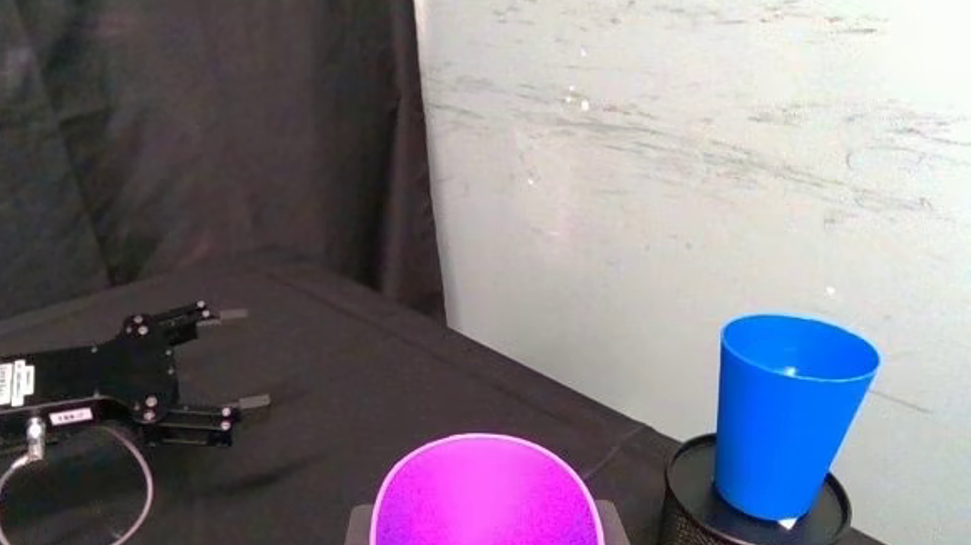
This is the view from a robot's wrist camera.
**Question:** Which of the purple cup at (487, 534) and the blue cup at (806, 395) is at the greater distance from the camera?
**Answer:** The blue cup

**Question:** How long is the blue cup at (806, 395)? Use centimetres.
**Answer:** About 9 centimetres

**Question:** How far is the purple cup at (487, 534) from the blue cup at (806, 395)? Use centimetres.
**Answer:** About 17 centimetres

